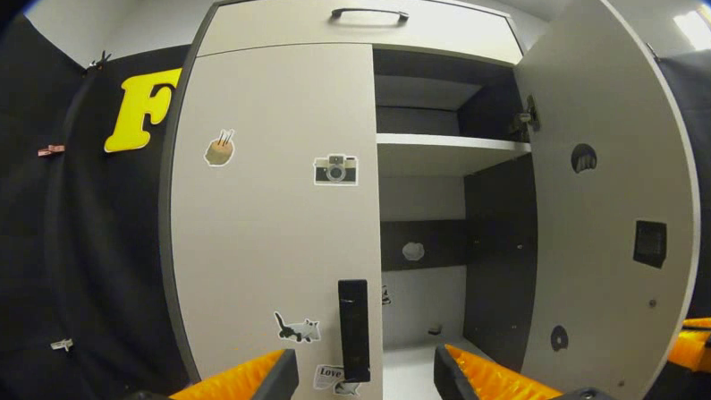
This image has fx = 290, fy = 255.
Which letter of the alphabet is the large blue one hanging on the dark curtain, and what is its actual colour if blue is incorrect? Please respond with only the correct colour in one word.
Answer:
Yellow
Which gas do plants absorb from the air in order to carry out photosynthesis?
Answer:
Plants absorb carbon dioxide from the air for photosynthesis.
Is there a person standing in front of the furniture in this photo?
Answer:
No, there is no person visible in the photo.
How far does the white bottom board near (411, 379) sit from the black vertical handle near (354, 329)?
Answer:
They're about 29.8 centimeters apart.
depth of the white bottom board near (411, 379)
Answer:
The depth is 44.3 centimeters.
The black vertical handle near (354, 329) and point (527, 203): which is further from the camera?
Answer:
point (527, 203)
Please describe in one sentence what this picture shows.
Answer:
The picture shows a pale cabinet decorated with stickers, with its right door open to reveal a mostly empty interior, while black and orange gripper fingers appear at the bottom edge.
